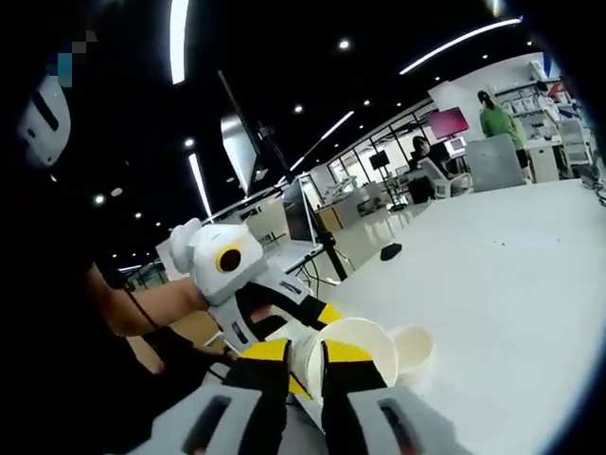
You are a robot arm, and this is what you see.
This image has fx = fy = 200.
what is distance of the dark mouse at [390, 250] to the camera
~69.2 centimetres
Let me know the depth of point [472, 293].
~30.4 centimetres
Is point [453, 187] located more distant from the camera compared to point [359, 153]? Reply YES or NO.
NO
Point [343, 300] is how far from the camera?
~58.5 centimetres
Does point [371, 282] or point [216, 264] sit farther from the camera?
point [371, 282]
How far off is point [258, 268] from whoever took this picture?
~20.7 centimetres
